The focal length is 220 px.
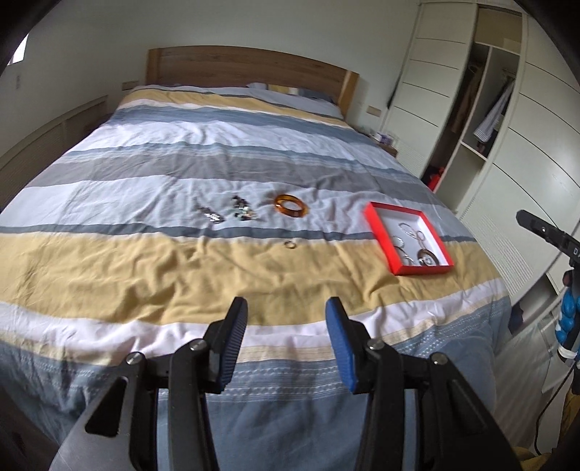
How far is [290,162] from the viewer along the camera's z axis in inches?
27.34

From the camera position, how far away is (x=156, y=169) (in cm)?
49.7

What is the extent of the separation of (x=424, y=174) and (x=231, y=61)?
1895 millimetres

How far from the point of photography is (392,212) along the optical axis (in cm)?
56.9

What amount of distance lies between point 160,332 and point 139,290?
0.238ft

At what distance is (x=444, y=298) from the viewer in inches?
15.65

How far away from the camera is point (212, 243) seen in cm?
36.9

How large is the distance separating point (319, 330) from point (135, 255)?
1.023 ft

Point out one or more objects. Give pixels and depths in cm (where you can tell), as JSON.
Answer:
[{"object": "striped duvet", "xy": [152, 261], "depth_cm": 30.1}, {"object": "open wardrobe", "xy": [482, 109]}]

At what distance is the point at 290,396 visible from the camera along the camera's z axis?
0.21 meters

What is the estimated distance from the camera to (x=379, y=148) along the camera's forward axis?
1.19m

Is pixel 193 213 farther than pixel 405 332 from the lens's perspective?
Yes

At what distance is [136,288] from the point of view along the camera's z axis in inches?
10.44

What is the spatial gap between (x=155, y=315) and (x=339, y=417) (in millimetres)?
266

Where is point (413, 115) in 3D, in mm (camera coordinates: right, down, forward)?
(1168, -1196, 1567)

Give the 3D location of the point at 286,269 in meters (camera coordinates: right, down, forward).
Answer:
(-0.001, 0.041, 0.368)

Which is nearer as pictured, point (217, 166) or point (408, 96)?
point (217, 166)

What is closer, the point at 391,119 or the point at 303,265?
the point at 303,265
